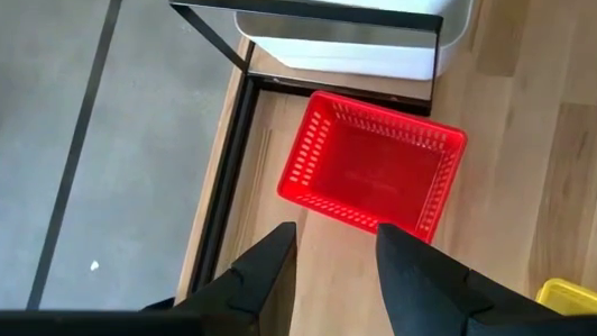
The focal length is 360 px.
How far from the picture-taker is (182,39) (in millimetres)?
1578

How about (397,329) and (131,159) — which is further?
(131,159)

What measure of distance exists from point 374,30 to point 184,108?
4.494 feet

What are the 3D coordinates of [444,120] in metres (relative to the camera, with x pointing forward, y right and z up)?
(0.374, 0.153, 0.049)

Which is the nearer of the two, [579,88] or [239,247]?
[579,88]

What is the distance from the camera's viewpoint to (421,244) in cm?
8.7

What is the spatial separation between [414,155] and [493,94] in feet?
0.323

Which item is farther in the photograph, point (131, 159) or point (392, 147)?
point (131, 159)

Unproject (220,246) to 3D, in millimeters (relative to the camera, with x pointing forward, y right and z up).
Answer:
(435, -93, -94)

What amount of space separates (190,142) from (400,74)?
4.141 ft

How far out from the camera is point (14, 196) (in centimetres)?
175.8

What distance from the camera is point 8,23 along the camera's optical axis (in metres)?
1.967

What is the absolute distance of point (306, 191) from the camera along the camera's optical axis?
399mm

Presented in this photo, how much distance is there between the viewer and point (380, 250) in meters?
0.098

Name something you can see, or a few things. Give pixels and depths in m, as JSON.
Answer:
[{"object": "loose red basket", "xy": [373, 182], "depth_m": 0.387}]

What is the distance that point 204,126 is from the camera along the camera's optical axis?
146.5 centimetres

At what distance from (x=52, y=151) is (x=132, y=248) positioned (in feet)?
2.189

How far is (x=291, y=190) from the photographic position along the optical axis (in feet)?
1.223
